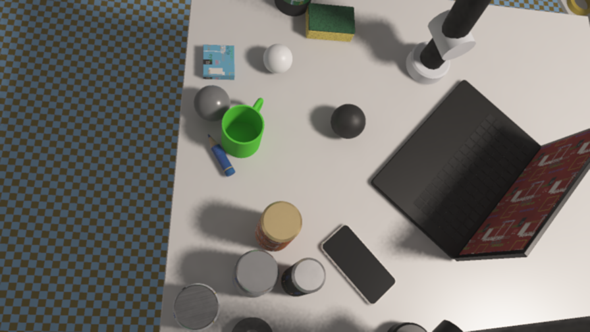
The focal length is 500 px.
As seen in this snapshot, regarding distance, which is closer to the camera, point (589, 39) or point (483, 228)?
point (483, 228)

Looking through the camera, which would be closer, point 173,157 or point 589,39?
point 589,39

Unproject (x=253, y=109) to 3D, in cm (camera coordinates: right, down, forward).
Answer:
(-7.2, -10.0, 88.0)

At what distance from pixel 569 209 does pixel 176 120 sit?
1156 mm

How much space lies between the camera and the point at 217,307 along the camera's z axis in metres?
0.749

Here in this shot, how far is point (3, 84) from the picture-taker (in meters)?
1.584

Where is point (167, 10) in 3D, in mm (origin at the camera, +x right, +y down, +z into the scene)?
(-444, -541, 1750)

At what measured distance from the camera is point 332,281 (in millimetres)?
893

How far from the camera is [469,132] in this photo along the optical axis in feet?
3.314

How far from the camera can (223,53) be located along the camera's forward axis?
0.967 m

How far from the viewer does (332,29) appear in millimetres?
1002

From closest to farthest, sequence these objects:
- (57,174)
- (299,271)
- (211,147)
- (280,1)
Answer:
(299,271) < (211,147) < (280,1) < (57,174)

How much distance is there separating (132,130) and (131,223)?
301mm

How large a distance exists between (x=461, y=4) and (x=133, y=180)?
1118 millimetres

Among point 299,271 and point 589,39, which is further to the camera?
point 589,39

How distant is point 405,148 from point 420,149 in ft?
0.102

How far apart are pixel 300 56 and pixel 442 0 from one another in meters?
0.360

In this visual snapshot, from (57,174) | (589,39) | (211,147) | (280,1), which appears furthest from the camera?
(57,174)

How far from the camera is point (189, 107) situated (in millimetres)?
946

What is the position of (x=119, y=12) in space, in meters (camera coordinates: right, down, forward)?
(-0.602, -0.527, 1.720)

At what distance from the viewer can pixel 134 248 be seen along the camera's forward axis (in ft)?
4.928

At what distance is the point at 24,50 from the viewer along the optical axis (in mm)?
1628

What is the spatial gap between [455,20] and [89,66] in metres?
1.239
